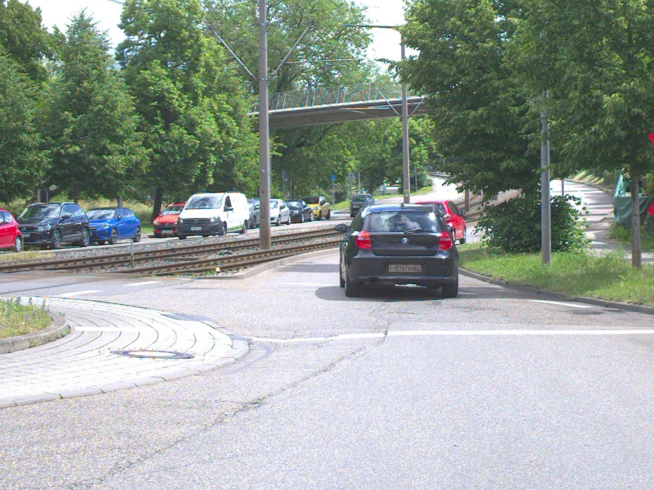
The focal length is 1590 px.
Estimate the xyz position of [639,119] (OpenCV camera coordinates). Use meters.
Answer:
(4.98, -1.99, 25.31)

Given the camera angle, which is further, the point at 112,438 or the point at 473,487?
the point at 112,438

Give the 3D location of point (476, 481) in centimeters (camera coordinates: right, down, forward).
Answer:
(82, 130, 876)

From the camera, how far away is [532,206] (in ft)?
115

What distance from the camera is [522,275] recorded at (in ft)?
92.0

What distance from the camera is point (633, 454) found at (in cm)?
984

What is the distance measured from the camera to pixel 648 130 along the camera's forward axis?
2571cm

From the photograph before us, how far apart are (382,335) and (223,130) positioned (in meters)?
60.8

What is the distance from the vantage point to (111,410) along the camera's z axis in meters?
11.5

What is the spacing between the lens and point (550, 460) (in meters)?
9.57

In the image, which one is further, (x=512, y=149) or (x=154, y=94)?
(x=154, y=94)

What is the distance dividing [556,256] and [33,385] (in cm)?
2087

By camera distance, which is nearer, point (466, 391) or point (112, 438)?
point (112, 438)

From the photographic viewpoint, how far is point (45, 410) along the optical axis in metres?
11.5

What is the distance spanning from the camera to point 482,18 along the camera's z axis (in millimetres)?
34379

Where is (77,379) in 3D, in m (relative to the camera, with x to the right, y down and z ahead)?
(-2.05, 1.09, 13.06)

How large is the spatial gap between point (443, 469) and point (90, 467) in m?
2.03

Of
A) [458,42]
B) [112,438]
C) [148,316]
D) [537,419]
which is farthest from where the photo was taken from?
[458,42]

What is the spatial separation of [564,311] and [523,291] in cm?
476

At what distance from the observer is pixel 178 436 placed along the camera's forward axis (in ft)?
33.7

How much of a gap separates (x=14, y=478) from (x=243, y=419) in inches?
101

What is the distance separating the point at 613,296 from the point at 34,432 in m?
14.4

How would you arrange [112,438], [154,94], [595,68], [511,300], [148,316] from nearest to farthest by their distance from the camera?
[112,438] → [148,316] → [511,300] → [595,68] → [154,94]
